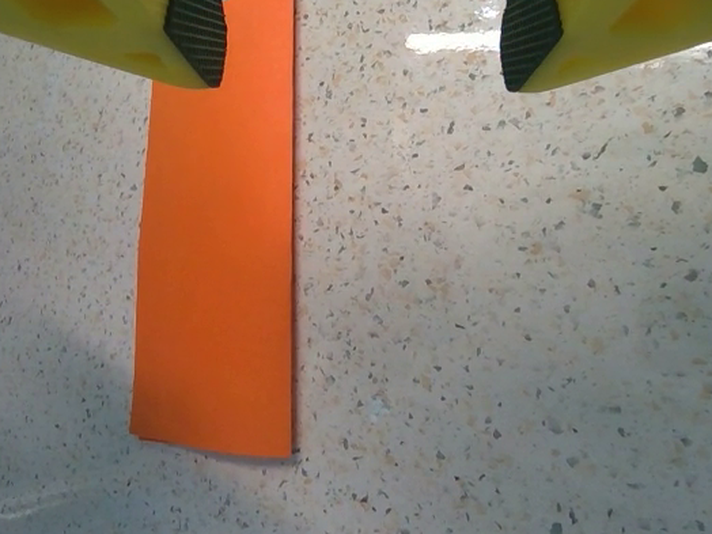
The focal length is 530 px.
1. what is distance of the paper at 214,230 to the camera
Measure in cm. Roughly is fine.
23
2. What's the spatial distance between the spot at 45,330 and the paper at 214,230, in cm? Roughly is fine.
14
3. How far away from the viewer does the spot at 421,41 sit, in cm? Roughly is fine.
18
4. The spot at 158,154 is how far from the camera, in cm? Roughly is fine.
26
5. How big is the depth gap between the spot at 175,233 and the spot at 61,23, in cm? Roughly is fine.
17
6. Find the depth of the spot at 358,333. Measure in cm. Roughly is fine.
18
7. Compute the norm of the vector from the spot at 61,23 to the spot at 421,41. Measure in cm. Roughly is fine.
14
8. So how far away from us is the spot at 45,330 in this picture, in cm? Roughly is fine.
29
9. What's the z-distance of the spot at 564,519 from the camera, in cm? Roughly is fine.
14
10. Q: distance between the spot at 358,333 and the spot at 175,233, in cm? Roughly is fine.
11
